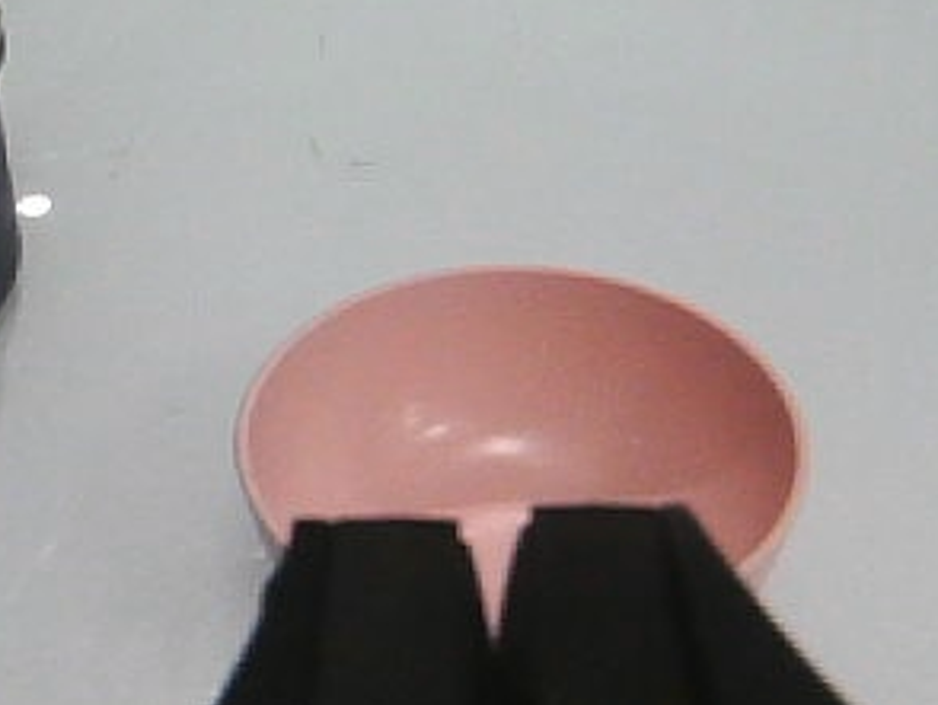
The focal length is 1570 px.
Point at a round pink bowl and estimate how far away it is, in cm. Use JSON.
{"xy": [489, 397], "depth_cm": 42.4}
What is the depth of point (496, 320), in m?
0.425
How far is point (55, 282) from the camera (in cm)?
52.4
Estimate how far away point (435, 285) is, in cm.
42.5
